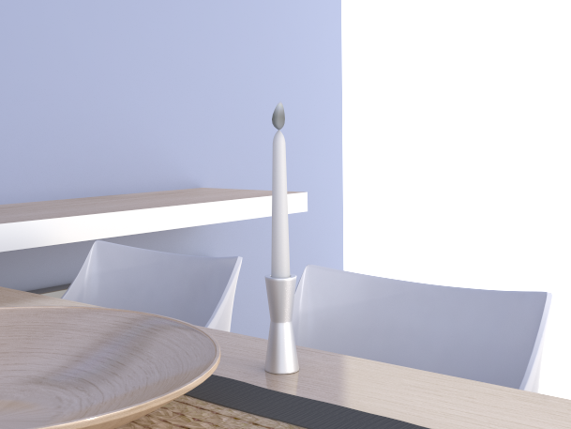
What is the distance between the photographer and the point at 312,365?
1.12 metres

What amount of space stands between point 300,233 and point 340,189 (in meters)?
0.33

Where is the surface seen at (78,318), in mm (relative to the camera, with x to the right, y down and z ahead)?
(-268, 135, 1064)

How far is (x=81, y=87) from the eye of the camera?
2486 millimetres

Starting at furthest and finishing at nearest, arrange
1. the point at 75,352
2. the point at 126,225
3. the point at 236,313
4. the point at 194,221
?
the point at 236,313
the point at 194,221
the point at 126,225
the point at 75,352

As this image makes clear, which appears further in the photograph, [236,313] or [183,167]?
[236,313]

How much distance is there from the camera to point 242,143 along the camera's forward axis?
309 cm

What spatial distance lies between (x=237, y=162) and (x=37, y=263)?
37.0 inches

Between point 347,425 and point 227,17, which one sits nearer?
point 347,425

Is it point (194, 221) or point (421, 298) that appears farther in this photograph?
point (194, 221)

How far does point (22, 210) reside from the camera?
6.84 feet

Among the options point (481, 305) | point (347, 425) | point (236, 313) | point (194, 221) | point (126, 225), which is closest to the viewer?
point (347, 425)

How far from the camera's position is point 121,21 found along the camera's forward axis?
2.60m

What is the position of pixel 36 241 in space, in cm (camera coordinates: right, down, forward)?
(-56, 6, 185)

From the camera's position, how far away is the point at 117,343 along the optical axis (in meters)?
1.00

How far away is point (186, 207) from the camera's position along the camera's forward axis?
222cm

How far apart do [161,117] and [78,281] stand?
1049 millimetres

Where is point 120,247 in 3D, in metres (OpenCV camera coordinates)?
(-0.37, 0.07, 1.84)

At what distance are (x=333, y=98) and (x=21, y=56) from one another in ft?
5.13

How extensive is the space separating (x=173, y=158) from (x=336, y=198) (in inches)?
39.0

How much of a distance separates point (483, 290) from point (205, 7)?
6.12 feet

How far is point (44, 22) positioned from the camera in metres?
2.37

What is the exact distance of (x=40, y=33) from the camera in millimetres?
2359
